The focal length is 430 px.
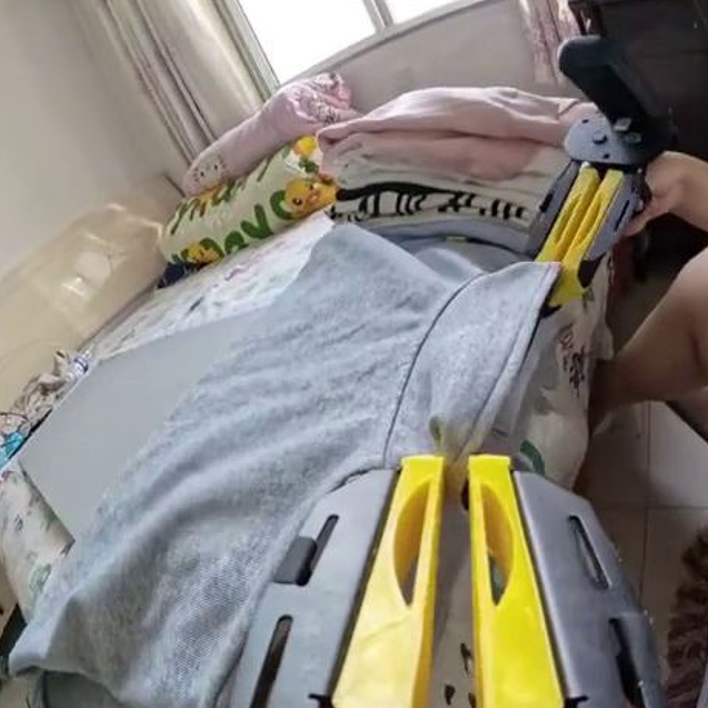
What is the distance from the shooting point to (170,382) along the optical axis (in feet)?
3.936

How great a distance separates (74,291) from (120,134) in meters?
1.776

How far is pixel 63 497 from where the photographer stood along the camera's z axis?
3.279 ft

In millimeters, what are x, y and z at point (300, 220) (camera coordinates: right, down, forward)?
(-348, -834, 2722)

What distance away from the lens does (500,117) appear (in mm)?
893

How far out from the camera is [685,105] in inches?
54.52

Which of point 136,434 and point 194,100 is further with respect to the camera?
point 194,100

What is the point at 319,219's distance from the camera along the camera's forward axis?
2.348 meters

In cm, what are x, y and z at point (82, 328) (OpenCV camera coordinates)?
(-246.8, -33.1, 363.5)

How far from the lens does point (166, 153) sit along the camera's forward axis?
4173mm

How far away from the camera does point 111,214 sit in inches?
159.04

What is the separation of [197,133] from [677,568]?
15.367 feet

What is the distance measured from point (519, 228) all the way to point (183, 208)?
3.247 m

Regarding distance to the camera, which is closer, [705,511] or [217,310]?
[705,511]

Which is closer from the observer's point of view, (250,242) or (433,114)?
(433,114)

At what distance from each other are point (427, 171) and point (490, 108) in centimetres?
21.5

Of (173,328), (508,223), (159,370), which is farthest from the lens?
(173,328)

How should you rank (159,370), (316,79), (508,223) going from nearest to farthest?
(508,223) < (159,370) < (316,79)

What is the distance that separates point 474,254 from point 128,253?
416.2cm

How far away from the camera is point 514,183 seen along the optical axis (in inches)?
36.68

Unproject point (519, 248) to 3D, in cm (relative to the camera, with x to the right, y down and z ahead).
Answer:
(33.6, -23.3, 86.6)

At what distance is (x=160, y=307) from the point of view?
113.71 inches

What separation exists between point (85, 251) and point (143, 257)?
0.596 meters
